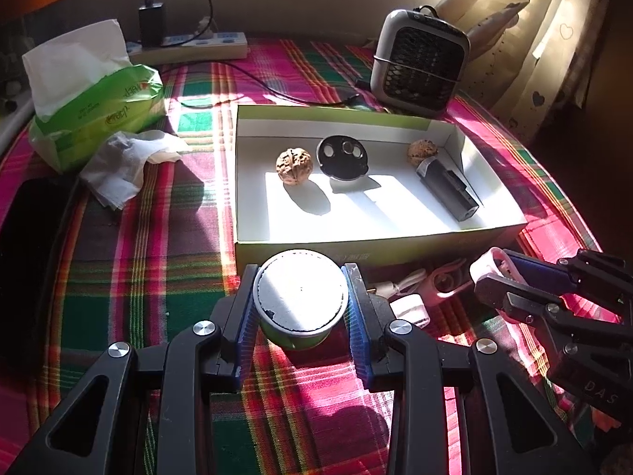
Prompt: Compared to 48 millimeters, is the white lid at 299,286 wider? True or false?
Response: False.

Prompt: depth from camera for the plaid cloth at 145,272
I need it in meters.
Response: 0.163 meters.

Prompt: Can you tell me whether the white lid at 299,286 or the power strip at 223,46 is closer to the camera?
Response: The white lid.

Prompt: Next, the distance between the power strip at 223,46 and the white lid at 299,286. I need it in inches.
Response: 15.9 inches.

